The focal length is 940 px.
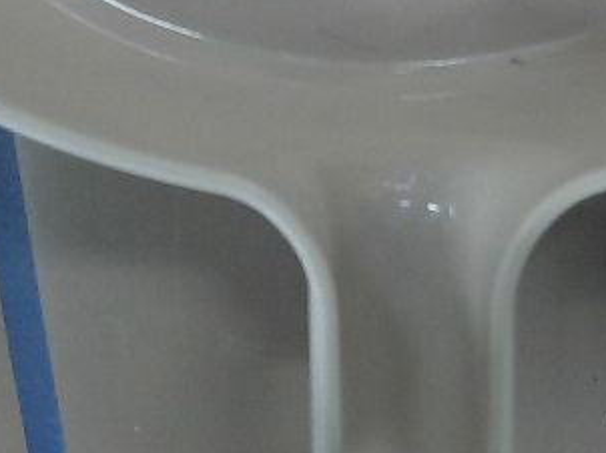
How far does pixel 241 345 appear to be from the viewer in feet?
0.729

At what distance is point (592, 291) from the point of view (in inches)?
8.31

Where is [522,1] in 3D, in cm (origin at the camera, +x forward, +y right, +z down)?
(18.2, 4.2, -4.3)

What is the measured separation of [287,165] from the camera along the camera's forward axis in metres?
0.155

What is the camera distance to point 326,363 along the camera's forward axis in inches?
5.83

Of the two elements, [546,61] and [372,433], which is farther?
[546,61]

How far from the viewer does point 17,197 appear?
21.5 cm

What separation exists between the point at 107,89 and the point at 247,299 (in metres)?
0.070

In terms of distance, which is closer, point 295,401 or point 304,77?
point 304,77

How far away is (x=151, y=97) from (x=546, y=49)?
76 millimetres

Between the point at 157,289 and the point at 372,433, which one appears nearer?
the point at 372,433

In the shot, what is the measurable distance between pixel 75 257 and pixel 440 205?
0.100m

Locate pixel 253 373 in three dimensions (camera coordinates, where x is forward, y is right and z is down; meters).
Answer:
(0.224, -0.012, 0.035)

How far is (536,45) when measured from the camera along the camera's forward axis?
0.184 m

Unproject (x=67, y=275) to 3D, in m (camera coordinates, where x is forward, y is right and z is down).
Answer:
(0.220, -0.055, 0.012)

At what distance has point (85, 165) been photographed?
211 millimetres

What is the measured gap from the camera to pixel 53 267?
220 millimetres

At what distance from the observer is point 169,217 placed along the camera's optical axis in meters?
0.213

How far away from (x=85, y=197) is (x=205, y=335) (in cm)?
4.2

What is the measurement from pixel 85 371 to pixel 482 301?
116mm

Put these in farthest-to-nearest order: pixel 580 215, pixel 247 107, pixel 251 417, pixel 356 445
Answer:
pixel 251 417 → pixel 580 215 → pixel 247 107 → pixel 356 445

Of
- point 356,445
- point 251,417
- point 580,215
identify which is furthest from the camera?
point 251,417

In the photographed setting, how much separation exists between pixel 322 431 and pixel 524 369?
8.5cm
